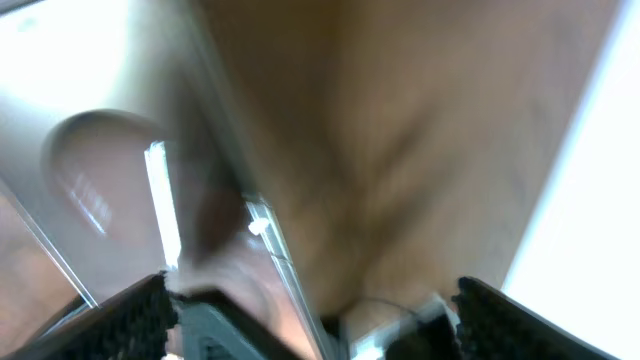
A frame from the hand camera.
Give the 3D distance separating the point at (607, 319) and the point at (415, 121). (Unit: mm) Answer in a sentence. A straight line from the point at (607, 319) to the point at (415, 121) would be 530 millimeters long.
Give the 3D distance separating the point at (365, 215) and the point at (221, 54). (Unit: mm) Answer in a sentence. A straight line from the point at (365, 215) to the point at (221, 54) would be 217 millimeters long.
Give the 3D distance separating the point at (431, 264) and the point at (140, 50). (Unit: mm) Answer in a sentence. A straight line from the point at (431, 264) to the point at (140, 50) would be 459 millimeters long.
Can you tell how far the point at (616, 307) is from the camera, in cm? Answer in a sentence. In camera coordinates, the point at (616, 307) has a depth of 50.2 centimeters.
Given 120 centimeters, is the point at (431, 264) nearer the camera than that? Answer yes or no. Yes
